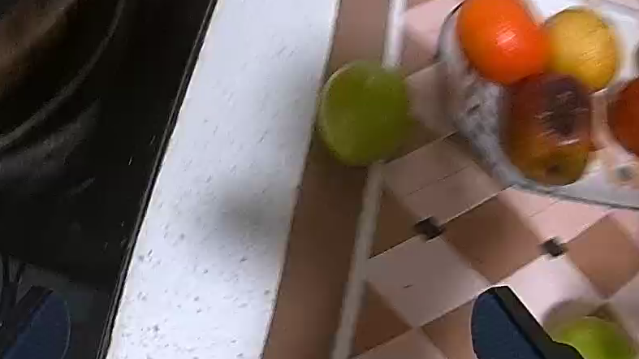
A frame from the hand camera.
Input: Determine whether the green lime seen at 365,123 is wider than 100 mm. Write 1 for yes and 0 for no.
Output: 0
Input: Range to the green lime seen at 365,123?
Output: 271 mm
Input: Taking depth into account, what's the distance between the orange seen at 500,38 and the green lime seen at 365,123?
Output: 96 mm
